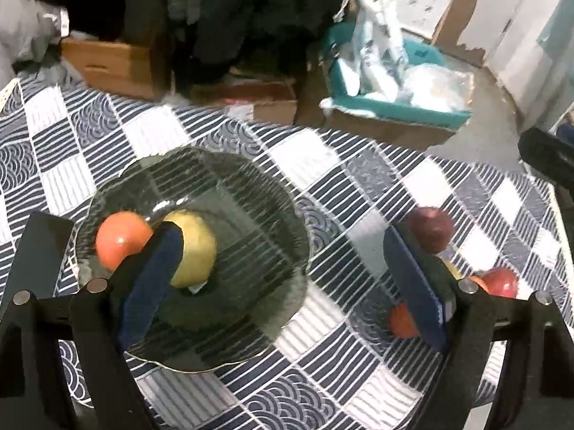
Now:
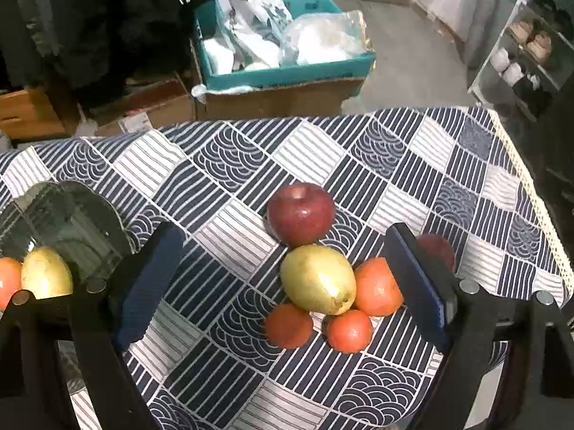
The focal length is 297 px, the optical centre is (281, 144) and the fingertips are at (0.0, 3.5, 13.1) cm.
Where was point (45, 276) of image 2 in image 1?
[199, 243]
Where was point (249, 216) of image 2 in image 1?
[383, 225]
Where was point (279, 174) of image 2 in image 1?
[405, 196]
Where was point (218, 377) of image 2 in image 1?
[348, 358]
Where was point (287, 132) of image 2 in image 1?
[416, 163]
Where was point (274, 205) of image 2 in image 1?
[414, 218]
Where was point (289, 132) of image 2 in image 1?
[417, 164]
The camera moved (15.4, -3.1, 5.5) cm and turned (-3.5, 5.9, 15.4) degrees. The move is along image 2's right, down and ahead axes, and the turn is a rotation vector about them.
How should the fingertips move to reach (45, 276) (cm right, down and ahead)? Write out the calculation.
Same point in image 1: (199, 243)
Lens distortion: too large to triangulate
Depth ≈ 20.4 cm
Right of the camera ≈ -23.8 cm
Down from the camera ≈ 13.3 cm
From the fingertips = (right, down, depth) - fingertips = (-23.8, 13.3, 20.4) - (0.0, 3.5, 13.1) = (-23.8, 9.8, 7.3) cm
Between the fingers? no
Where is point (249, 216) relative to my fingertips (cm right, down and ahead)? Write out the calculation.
Same point in image 1: (383, 225)
Lens distortion: too large to triangulate
Depth ≈ 32.8 cm
Right of the camera ≈ -3.7 cm
Down from the camera ≈ 8.2 cm
From the fingertips = (right, down, depth) - fingertips = (-3.7, 8.2, 32.8) - (0.0, 3.5, 13.1) = (-3.7, 4.7, 19.7) cm
Between the fingers? no
